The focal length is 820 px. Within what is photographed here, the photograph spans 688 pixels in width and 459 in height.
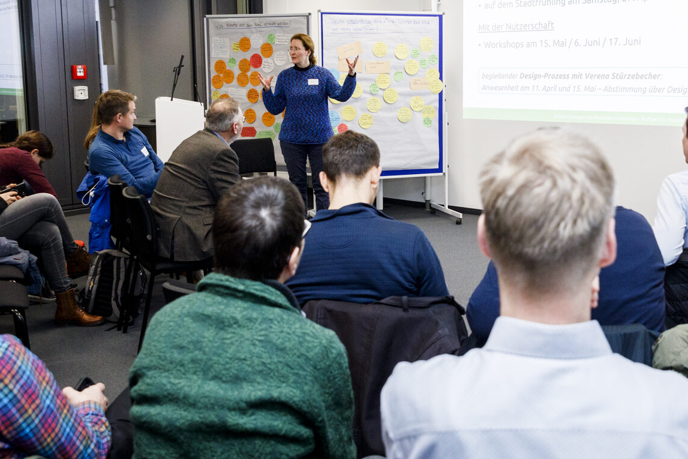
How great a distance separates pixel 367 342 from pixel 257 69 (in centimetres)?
579

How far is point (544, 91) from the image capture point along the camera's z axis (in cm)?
638

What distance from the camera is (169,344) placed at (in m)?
1.30

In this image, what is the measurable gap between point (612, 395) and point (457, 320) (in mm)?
1101

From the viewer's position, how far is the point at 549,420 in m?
0.86

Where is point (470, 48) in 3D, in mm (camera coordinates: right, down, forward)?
(1086, -1551, 6901)

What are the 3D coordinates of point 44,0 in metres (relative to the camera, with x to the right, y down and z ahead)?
(-2.50, -1.93, 7.07)

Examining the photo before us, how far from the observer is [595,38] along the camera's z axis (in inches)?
237

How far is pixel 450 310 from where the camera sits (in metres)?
1.91

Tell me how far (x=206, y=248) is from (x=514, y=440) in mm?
3094

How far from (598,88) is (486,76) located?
3.52ft

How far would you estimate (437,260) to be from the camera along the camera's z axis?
2175 mm

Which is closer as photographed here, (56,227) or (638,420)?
(638,420)

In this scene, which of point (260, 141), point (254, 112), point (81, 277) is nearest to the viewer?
point (81, 277)

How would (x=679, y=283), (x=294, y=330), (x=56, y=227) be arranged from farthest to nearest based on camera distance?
1. (x=56, y=227)
2. (x=679, y=283)
3. (x=294, y=330)

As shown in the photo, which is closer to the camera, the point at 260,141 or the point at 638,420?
the point at 638,420

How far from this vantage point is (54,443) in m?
1.40

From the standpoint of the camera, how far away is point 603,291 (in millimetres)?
1980

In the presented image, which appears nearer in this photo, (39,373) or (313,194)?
(39,373)

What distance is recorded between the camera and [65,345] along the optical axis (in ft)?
13.4

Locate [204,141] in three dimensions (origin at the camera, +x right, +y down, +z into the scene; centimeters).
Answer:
(-67, -43, 400)

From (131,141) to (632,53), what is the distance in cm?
361

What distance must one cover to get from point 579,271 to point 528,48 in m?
5.83
